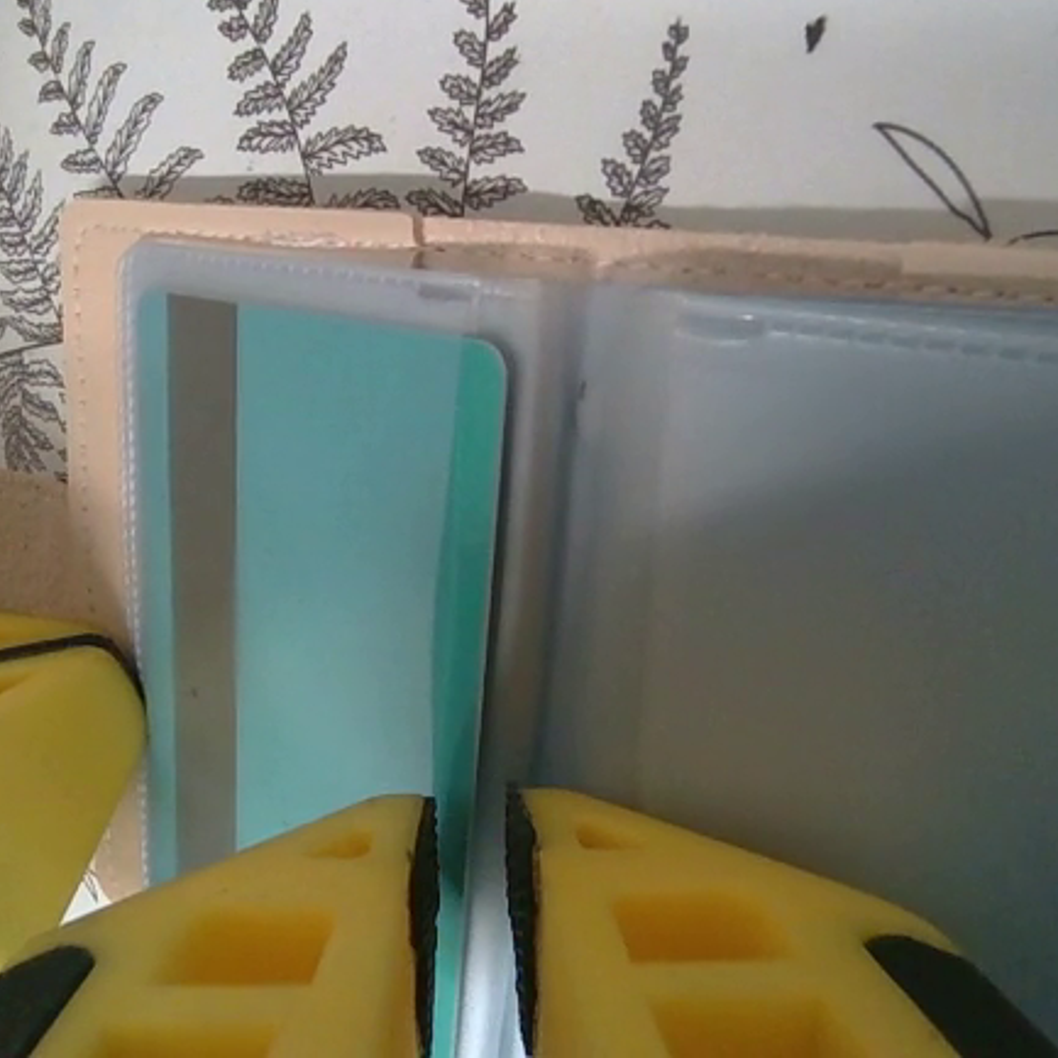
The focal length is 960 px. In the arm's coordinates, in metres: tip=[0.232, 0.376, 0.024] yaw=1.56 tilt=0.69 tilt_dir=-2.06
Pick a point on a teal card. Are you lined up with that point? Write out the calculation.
Teal card: pixel (335, 592)
Spot straight below the gripper: (485, 825)
Error right in the image: about -0.019 m
Error up in the image: about 0.021 m
Image right, in the arm's axes = (cos(yaw), sin(yaw)) = (cos(1.56), sin(1.56)) = (0.011, 1.000)
Image up, in the arm's axes = (-sin(yaw), cos(yaw)) = (-1.000, 0.011)
Move = error right * image right + error up * image up = -0.019 * (0.011, 1.000) + 0.021 * (-1.000, 0.011) = (-0.021, -0.019) m
Goal = tip + move = (0.232, 0.376) + (-0.021, -0.019) = (0.211, 0.357) m
Distance to move = sqrt((-0.021)^2 + (-0.019)^2) = 0.028 m
Lined up (within 0.02 m)? 0.028 >= 0.02, so no
